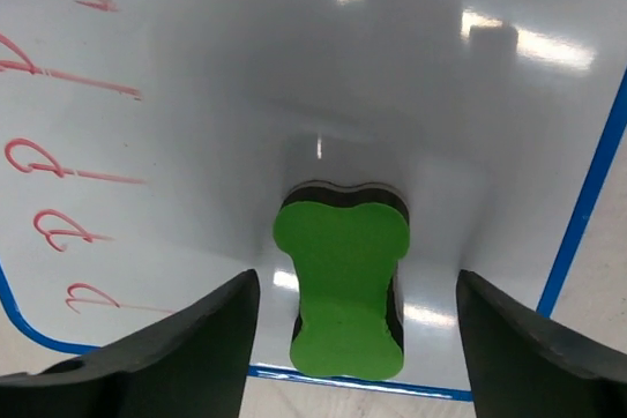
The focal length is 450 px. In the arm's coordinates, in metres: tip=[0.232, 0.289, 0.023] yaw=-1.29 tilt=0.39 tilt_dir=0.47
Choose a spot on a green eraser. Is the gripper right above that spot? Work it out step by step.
Green eraser: pixel (344, 237)
Going straight down, the gripper lands at: (356, 284)
Offset right in the image ~ -0.002 m
Offset up in the image ~ 0.021 m
Image right, in the arm's axes = (cos(yaw), sin(yaw)) = (cos(-1.29), sin(-1.29)) = (0.277, -0.961)
Image up, in the arm's axes = (-sin(yaw), cos(yaw)) = (0.961, 0.277)
Move = offset right * image right + offset up * image up = -0.002 * (0.277, -0.961) + 0.021 * (0.961, 0.277) = (0.020, 0.008) m
New position = tip + move = (0.232, 0.289) + (0.020, 0.008) = (0.252, 0.297) m
Length of the move = sqrt(0.020**2 + 0.008**2) = 0.022 m
Lined up (within 0.02 m)? 0.022 >= 0.02, so no
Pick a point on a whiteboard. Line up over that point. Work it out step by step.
Whiteboard: pixel (172, 86)
Going straight down, the gripper lands at: (356, 284)
Offset right in the image ~ -0.055 m
Offset up in the image ~ 0.062 m
Image right, in the arm's axes = (cos(yaw), sin(yaw)) = (cos(-1.29), sin(-1.29)) = (0.277, -0.961)
Image up, in the arm's axes = (-sin(yaw), cos(yaw)) = (0.961, 0.277)
Move = offset right * image right + offset up * image up = -0.055 * (0.277, -0.961) + 0.062 * (0.961, 0.277) = (0.044, 0.070) m
New position = tip + move = (0.232, 0.289) + (0.044, 0.070) = (0.276, 0.359) m
Length of the move = sqrt(0.044**2 + 0.070**2) = 0.083 m
Lined up before moving (within 0.02 m)? 0.083 >= 0.02, so no
